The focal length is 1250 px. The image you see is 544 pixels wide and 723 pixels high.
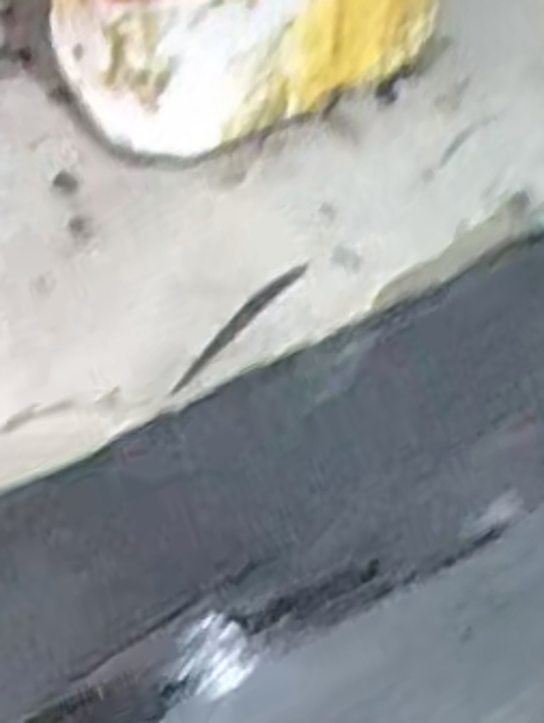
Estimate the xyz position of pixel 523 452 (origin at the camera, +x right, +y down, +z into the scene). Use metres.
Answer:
(0.110, 0.040, 0.545)

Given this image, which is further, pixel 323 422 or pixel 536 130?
pixel 536 130

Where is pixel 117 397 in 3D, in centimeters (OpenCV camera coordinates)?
(-7.0, 1.6, 56.5)

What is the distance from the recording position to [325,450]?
1.774 feet

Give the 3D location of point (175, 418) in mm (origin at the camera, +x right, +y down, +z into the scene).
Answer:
(-43, 25, 555)

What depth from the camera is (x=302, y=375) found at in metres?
0.561

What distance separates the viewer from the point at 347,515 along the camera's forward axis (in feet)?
1.724

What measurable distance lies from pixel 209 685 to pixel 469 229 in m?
0.256

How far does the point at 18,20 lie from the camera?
651mm

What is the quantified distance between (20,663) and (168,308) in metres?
0.176

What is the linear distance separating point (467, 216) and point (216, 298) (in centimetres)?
13.4

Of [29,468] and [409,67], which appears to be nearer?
[29,468]

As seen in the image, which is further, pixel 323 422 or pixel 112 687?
pixel 323 422

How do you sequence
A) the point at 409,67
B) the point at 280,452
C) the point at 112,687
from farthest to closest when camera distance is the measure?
the point at 409,67 > the point at 280,452 > the point at 112,687

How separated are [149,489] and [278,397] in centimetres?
7.2

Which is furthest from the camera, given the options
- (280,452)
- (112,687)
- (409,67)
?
(409,67)

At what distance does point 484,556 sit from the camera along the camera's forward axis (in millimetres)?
526

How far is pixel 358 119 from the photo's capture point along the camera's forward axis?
626 mm

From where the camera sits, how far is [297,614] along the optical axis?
50.5cm

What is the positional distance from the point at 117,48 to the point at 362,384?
180mm

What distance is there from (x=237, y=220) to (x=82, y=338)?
0.093m

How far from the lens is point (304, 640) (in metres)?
0.500

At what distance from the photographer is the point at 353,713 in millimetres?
490
